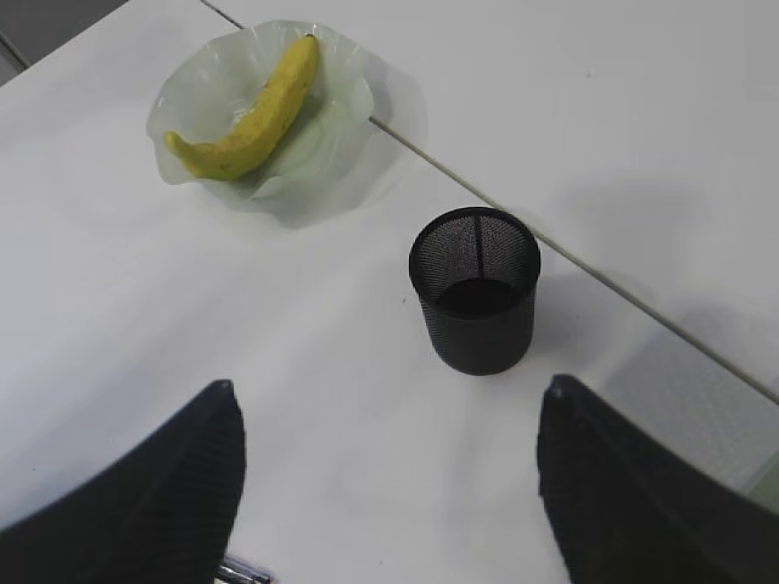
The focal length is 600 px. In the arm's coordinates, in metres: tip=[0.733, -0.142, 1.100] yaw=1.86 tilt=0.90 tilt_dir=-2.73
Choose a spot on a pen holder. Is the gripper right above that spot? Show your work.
Pen holder: pixel (475, 305)
Going straight down, the gripper lands at: (455, 515)
Offset right in the picture: about 0.026 m
Offset up in the picture: about 0.151 m
Picture right, in the arm's axes = (cos(yaw), sin(yaw)) = (cos(1.86), sin(1.86)) = (-0.285, 0.958)
Picture up, in the arm's axes = (-sin(yaw), cos(yaw)) = (-0.958, -0.285)
Move = offset right * picture right + offset up * picture up = 0.026 * (-0.285, 0.958) + 0.151 * (-0.958, -0.285) = (-0.152, -0.018) m
New position = tip + move = (0.733, -0.142) + (-0.152, -0.018) = (0.581, -0.160) m
Distance to move = sqrt((-0.152)^2 + (-0.018)^2) = 0.153 m
Lined up (within 0.02 m)? 0.153 >= 0.02, so no
